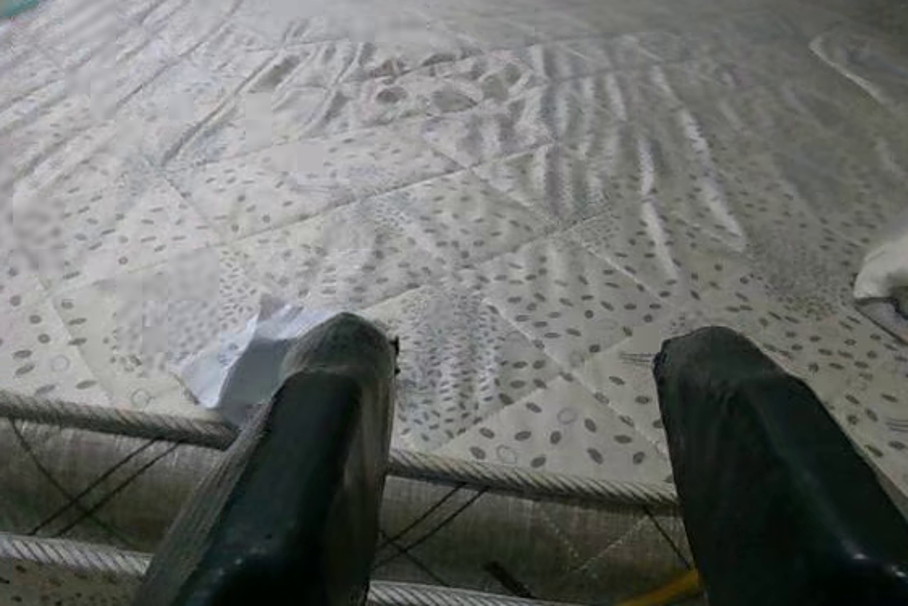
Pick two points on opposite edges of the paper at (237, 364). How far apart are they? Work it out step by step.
True span ≈ 5.8 cm
Endpoints: (204, 406), (287, 303)
Apparent span = √((287 - 204)² + (406 - 303)²) = 132 px
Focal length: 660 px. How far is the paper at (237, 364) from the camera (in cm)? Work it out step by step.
Depth = focal length · true span / apparent span = 660 · 5.8 / 132 = 29.0 cm
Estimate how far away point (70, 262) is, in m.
0.382
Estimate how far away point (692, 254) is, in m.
0.461
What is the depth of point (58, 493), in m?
0.304
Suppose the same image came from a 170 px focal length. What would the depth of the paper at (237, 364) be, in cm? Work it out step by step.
Depth = focal length · true span / apparent span = 170 · 5.8 / 132 = 7.5 cm
